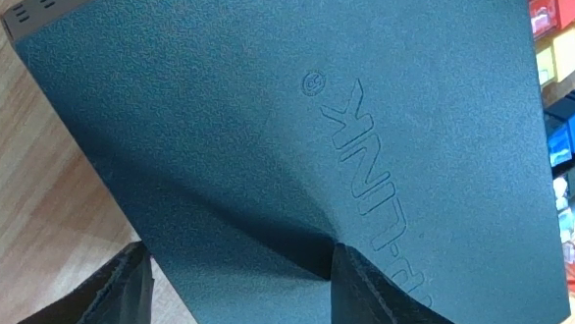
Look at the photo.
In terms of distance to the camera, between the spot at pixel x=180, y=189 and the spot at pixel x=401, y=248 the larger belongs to the spot at pixel x=401, y=248.
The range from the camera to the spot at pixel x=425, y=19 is 134 millimeters.
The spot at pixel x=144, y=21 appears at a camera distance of 107 millimeters.
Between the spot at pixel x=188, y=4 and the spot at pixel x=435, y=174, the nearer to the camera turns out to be the spot at pixel x=188, y=4.
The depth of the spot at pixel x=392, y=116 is 141 millimeters.
